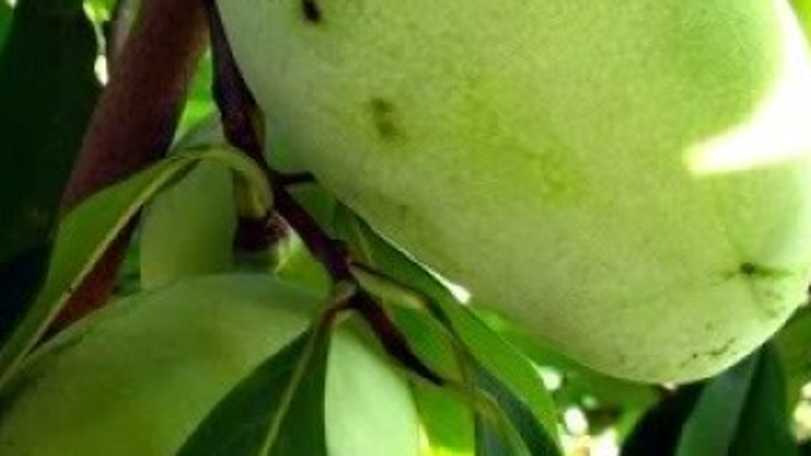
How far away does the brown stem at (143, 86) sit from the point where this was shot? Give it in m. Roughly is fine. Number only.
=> 0.61
